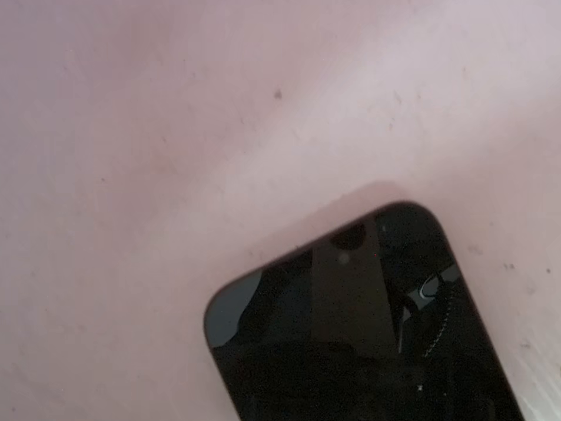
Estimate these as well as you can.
What's the depth of point (88, 229) in this frame in cm?
Answer:
13.0 cm
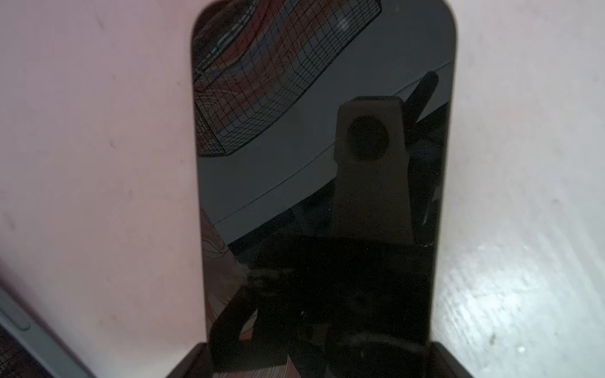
What's the depth of point (382, 170) in this frame in cm?
Answer:
8.4 cm
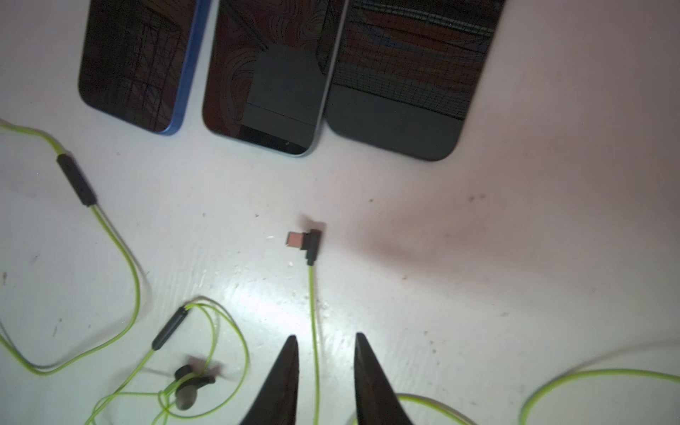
What's the depth of point (344, 84) in this frame in cm?
Answer:
13.0 cm
